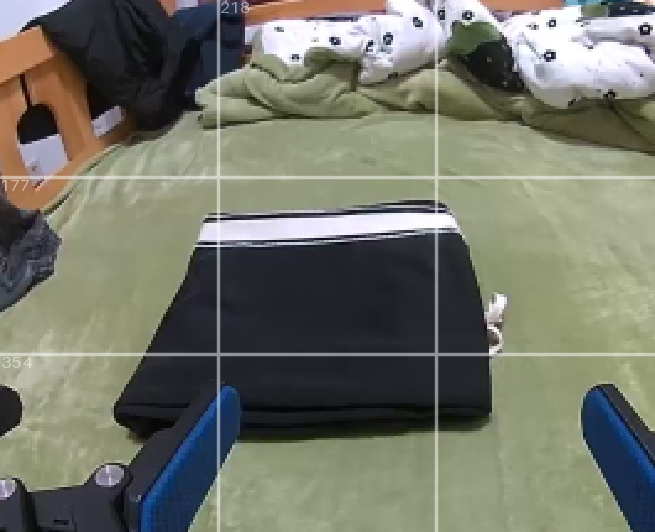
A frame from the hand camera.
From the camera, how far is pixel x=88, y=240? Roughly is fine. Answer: 67 cm
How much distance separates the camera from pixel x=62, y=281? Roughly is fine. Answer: 58 cm
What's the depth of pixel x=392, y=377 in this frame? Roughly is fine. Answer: 33 cm
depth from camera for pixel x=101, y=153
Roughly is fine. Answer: 96 cm
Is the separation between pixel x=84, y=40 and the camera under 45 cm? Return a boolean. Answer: False
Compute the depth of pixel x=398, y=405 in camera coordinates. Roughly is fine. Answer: 31 cm
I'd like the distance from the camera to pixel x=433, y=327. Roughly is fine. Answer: 35 cm
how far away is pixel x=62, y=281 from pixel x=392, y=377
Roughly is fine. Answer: 54 cm
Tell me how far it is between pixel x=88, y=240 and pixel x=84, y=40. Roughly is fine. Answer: 50 cm
